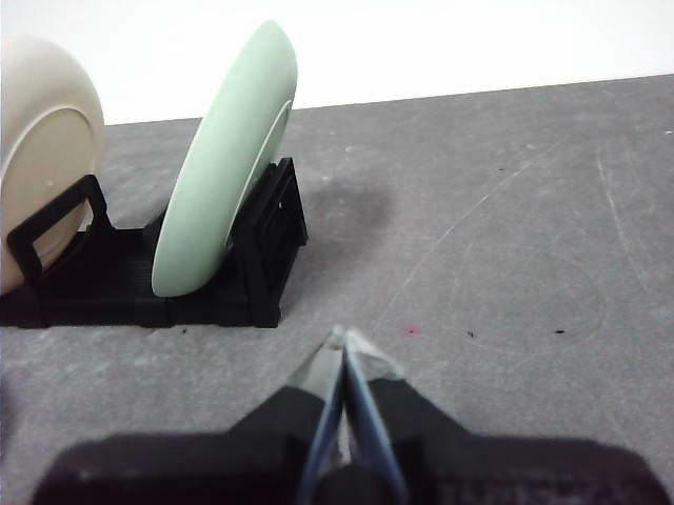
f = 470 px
- depth of the surface at (228, 242)
Answer in metres.
- 0.295 m
- What depth does the camera see the surface at (347, 390) at in metres?
- 0.114 m
- Where along the depth axis is the surface at (133, 110), counting from the camera in metres?
- 0.804 m
- Would you say the surface at (86, 404) lies more than 0.47 m from where the camera is?
- no
- If you measured straight from the surface at (12, 194) to the surface at (133, 110) with a ruler, what would you get in metres?
- 0.547 m
- distance from camera to the surface at (218, 386) in metres?
- 0.289 m
